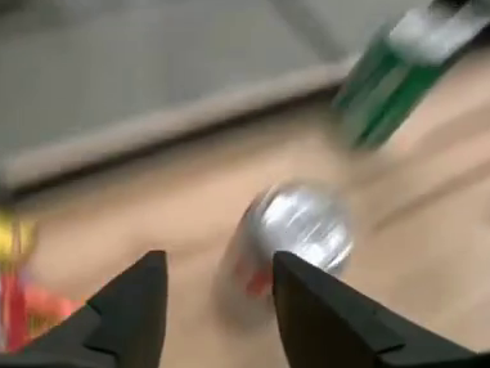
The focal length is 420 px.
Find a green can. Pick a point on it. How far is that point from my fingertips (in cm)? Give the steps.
Where the fingertips would meet: pixel (225, 273), depth ≈ 11.0 cm
Green can: pixel (417, 46), depth ≈ 30.9 cm
Forward = object depth - fingertip depth = 30.9 - 11.0 = 19.9 cm
Right of the fingertips ≈ 16.2 cm
Down from the fingertips ≈ -13.4 cm
Total distance = sqrt(forward^2 + right^2 + down^2) = sqrt(19.9^2 + 16.2^2 + (-13.4)^2) = 28.9 cm
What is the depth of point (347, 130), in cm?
39.9
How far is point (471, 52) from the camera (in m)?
0.50
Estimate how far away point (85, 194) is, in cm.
35.5
